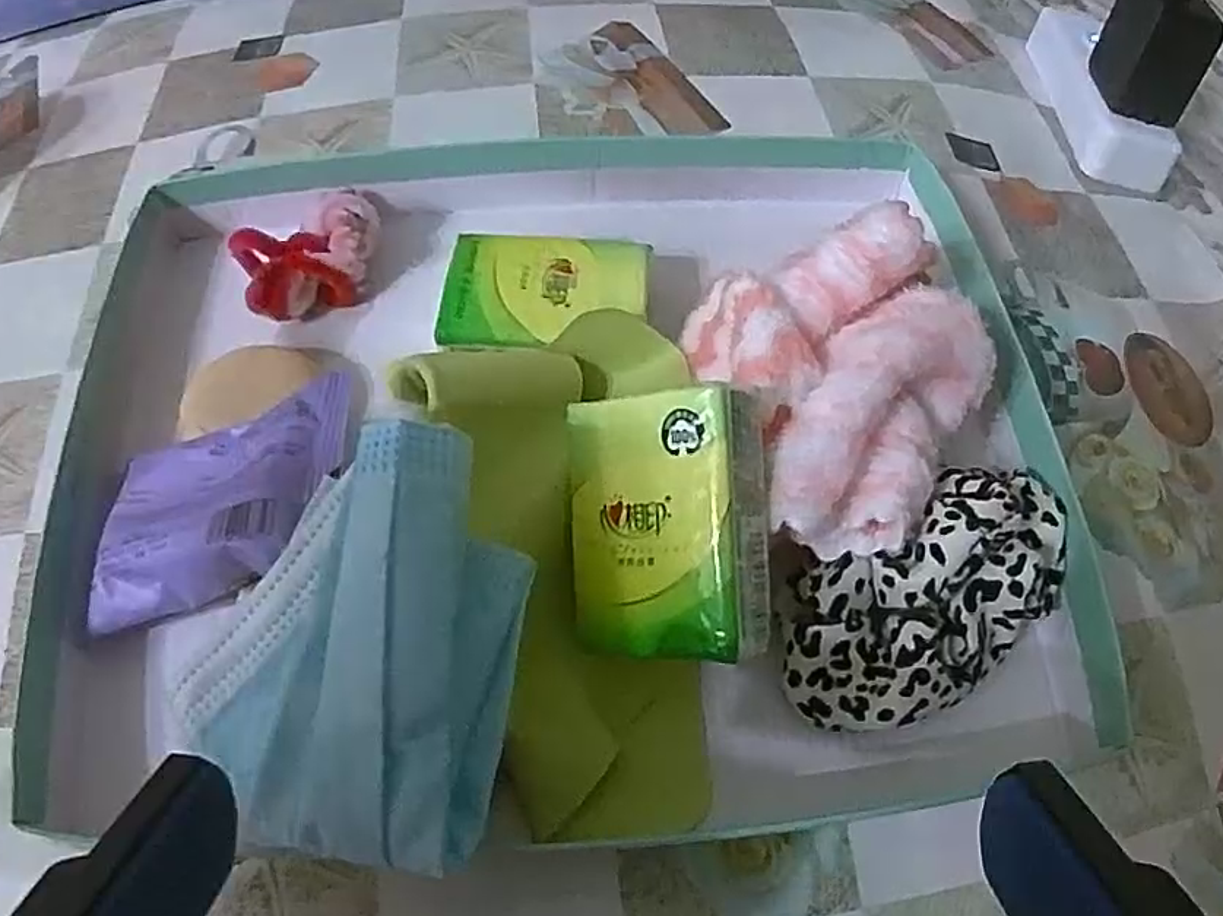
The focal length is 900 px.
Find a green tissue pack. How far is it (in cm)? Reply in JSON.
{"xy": [669, 528], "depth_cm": 20.7}
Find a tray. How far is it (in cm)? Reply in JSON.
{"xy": [710, 205], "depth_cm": 32.7}
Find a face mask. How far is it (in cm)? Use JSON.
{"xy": [352, 706], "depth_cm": 16.5}
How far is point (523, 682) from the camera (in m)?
0.22
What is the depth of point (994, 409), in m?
0.27
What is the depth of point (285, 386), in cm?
26.4
